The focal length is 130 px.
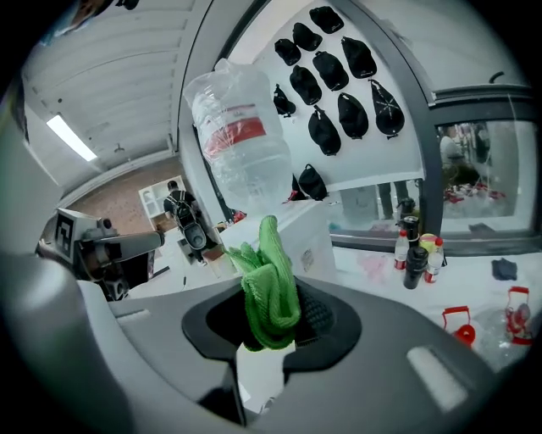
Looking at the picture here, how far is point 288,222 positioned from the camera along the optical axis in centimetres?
30.6

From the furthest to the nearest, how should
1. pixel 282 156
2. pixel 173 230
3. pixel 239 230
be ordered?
pixel 173 230 > pixel 239 230 > pixel 282 156

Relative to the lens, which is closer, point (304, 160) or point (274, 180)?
point (274, 180)

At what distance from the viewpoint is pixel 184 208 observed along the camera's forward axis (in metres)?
1.906

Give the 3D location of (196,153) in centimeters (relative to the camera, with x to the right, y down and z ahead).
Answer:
(-145.5, -118.9, 212.2)

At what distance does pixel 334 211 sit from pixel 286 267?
97.3 cm

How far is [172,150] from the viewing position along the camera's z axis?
8.094 feet

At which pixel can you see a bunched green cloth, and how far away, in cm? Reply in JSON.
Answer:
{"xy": [268, 285], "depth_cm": 8.1}

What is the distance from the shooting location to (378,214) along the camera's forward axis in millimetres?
680

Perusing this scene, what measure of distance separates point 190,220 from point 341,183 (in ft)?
7.389

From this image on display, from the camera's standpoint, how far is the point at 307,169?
0.792 meters

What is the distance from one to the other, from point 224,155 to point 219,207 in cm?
227.8

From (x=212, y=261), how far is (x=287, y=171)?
1469 millimetres

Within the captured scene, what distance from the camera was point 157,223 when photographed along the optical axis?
2.386m

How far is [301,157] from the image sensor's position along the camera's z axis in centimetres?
83.7

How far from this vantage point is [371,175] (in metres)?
0.565

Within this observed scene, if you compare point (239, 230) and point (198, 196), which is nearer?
point (239, 230)

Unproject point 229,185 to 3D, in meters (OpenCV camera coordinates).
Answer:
(-0.114, -0.077, 0.324)
